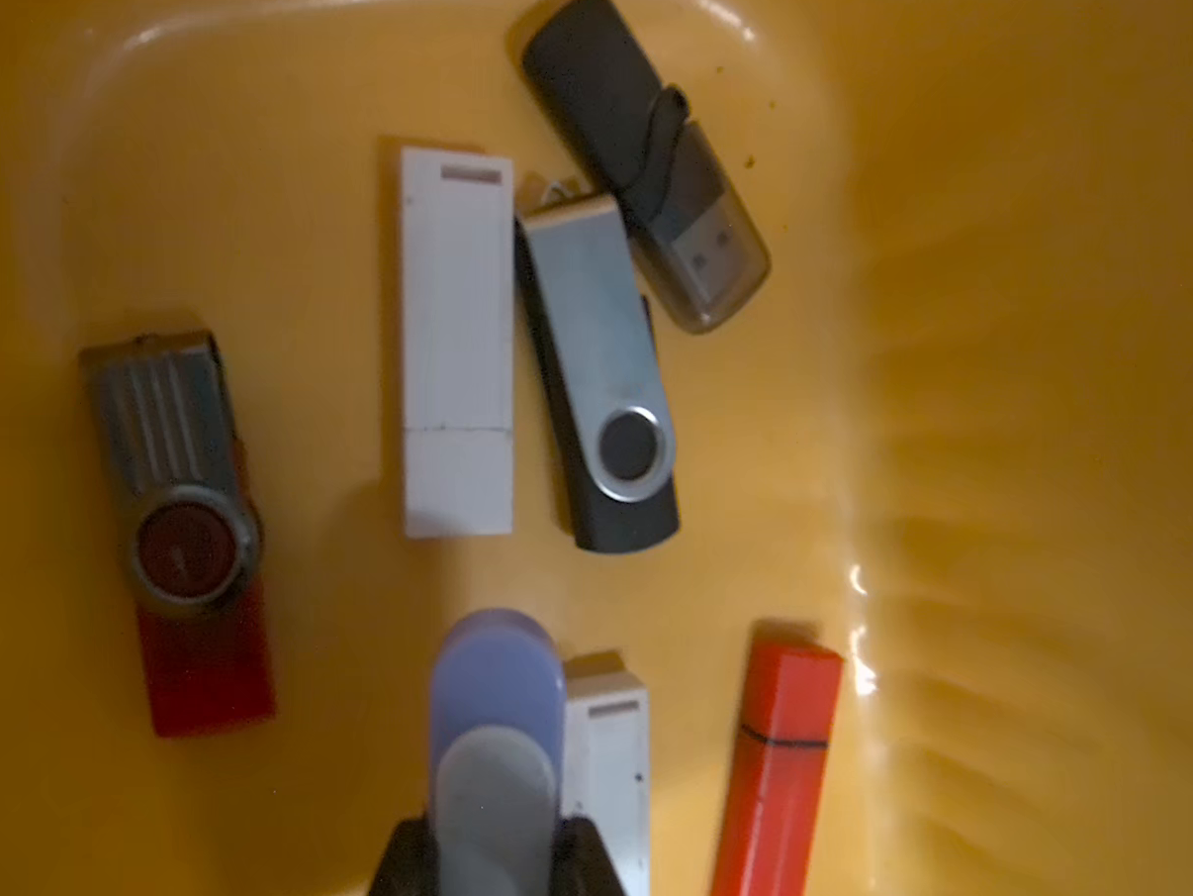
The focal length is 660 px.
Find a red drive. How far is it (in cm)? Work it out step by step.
Position in the image: (782, 740)
Opposite edges: (731, 787), (819, 803)
Size in the image = √((819 - 731)² + (803 - 787)²) = 89 px
True size ≈ 1.7 cm
Distance from the camera = focal length · true size / size in the image = 660 · 1.7 / 89 = 12.6 cm
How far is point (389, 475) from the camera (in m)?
0.112
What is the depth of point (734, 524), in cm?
13.1
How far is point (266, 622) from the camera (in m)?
0.108
